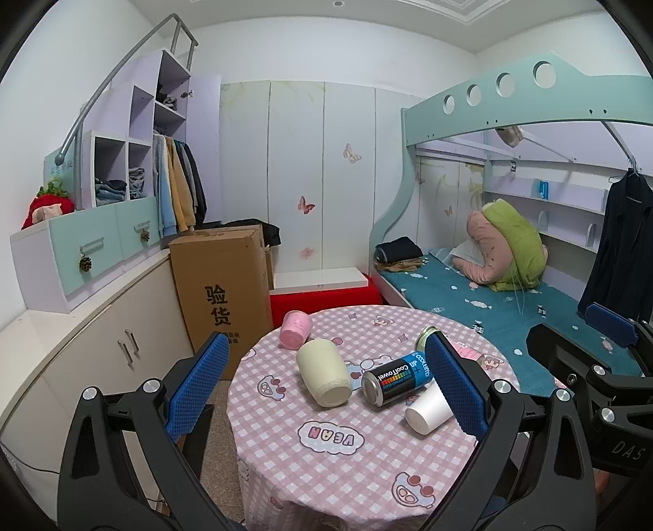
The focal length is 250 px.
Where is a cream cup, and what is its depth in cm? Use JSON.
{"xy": [324, 378], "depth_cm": 35.2}
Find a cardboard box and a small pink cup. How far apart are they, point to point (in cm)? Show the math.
Cardboard box: pixel (223, 290), depth ≈ 111.9 cm
Small pink cup: pixel (294, 329), depth ≈ 50.6 cm
Gap across the image ≈ 42.8 cm
Depth gap = 111.9 - 50.6 = 61.3 cm
Straight-line distance = √(gap across the image² + depth gap²) = √(42.8² + 61.3²) = 74.8 cm
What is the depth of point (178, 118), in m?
1.287
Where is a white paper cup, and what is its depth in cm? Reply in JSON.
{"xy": [427, 410], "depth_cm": 28.5}
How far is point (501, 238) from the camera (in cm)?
135.2
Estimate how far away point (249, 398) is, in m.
0.376
